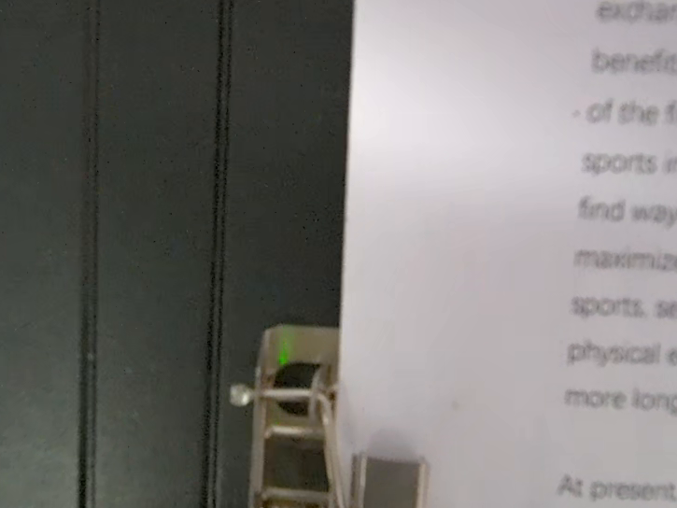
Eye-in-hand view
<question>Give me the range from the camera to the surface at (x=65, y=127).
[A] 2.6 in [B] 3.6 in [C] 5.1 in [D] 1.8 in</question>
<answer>B</answer>
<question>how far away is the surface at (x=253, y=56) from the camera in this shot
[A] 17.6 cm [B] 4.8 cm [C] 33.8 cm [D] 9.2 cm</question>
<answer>D</answer>
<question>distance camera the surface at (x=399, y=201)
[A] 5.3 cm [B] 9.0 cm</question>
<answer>B</answer>
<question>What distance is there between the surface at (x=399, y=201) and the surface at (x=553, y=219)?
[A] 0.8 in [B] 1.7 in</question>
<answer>A</answer>
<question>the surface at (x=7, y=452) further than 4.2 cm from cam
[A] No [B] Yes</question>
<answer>B</answer>
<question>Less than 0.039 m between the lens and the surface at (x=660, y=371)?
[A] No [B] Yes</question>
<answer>A</answer>
